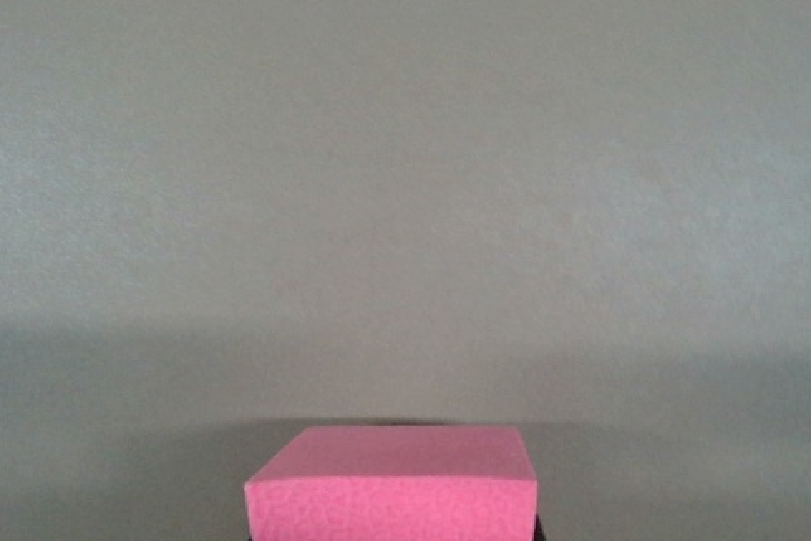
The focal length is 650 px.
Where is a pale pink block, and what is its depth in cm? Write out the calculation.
Position in the image: (359, 505)
Edges: (247, 506), (534, 506)
Span in pixels = 534 - 247 = 287 px
True span ≈ 5.6 cm
Depth = focal length * true span / span in pixels = 650 * 5.6 / 287 = 12.7 cm
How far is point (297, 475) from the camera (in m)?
0.13
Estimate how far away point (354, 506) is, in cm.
12.5
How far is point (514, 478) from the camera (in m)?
0.13
